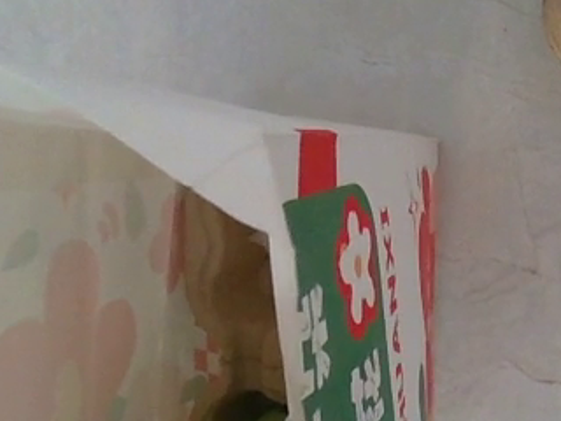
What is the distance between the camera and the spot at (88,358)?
25.3 centimetres
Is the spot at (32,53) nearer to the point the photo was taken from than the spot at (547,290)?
no
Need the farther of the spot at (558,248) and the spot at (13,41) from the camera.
the spot at (13,41)
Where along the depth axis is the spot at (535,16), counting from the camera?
30.8 centimetres
